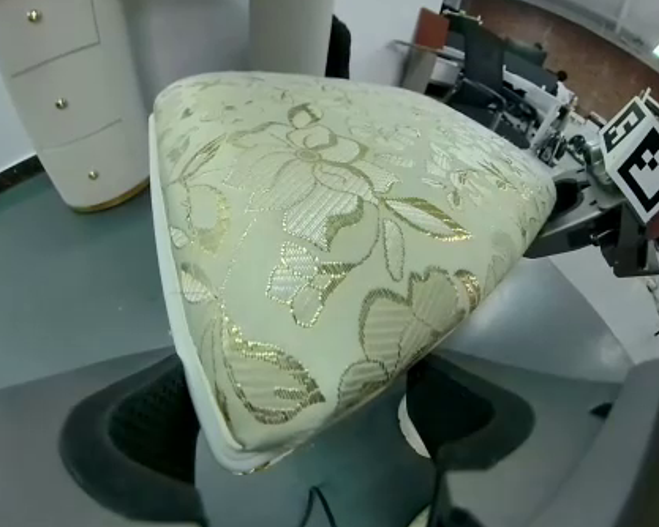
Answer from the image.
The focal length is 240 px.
- How far from the surface at x=214, y=379 is the surface at x=438, y=434, in mm?
- 107 mm
- am i right that the surface at x=214, y=379 is further from camera than the surface at x=438, y=434
- no
- please estimate depth for the surface at x=425, y=328
(in mm)
- 104 mm
- Guess how far the surface at x=373, y=289 is from the lens. (in mm)
- 100 mm
- Estimate the real-world distance between the surface at x=256, y=401 and the surface at x=373, y=289. (in mm)
- 63 mm
